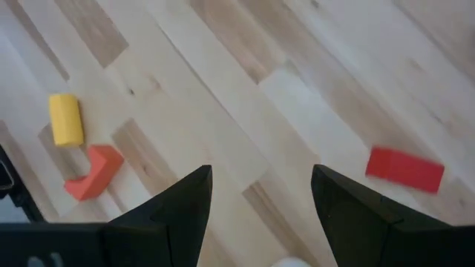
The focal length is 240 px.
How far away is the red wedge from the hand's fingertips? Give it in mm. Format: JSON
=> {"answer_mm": 183}
